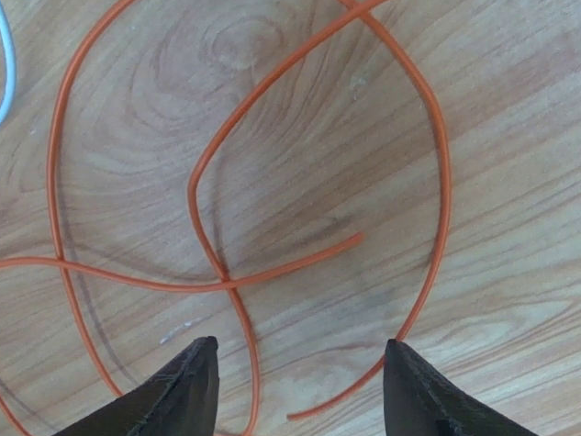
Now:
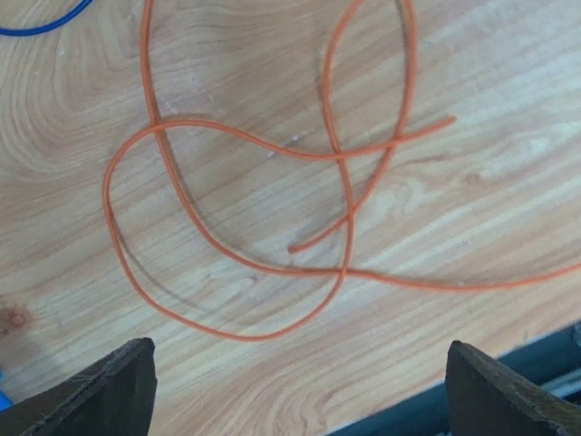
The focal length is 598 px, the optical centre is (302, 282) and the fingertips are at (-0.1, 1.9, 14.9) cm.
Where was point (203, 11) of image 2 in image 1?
[50, 193]
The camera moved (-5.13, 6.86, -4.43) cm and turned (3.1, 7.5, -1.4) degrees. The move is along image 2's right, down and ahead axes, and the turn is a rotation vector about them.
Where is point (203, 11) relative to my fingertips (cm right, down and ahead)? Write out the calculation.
Same point in image 1: (50, 193)
Lens distortion: small
With the camera's turn undone = (50, 193) rotated by (-3.1, -7.5, 1.4) degrees = (-44, 214)
Disparity in x = -44 - 203 = -247 px
Pixels from centre = -44 - 302 = -346 px
Depth = (focal length × move right - pixels from centre × move ahead) / disparity = (598 × (-5.13) - (-346) × (-4.43)) / (-247) = (-3067.74 - 1532.78) / (-247) = -4600.52 / (-247) = 18.6 cm
Right of the camera = (x - centre x) × depth / focal length = (203 - 302) × 18.6 / 598 = -3.1 cm
Down from the camera = (y - centre y) × depth / focal length = (11 - 282) × 18.6 / 598 = -8.4 cm
Offset = (right, down, depth) - fingertips = (-3.1, -8.4, 18.6) - (-0.1, 1.9, 14.9) = (-3.0, -10.3, 3.7) cm
Would the fingertips close on that exact spot? no
